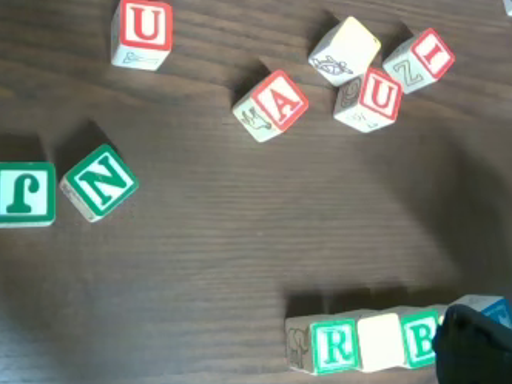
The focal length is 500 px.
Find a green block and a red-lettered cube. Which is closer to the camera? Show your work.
Green block: pixel (22, 181), depth ≈ 24.9 cm
Red-lettered cube: pixel (142, 28), depth ≈ 28.6 cm
Depths: 24.9 < 28.6
Closer: green block
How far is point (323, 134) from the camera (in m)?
0.349
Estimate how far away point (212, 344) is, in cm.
29.4
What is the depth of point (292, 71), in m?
0.350
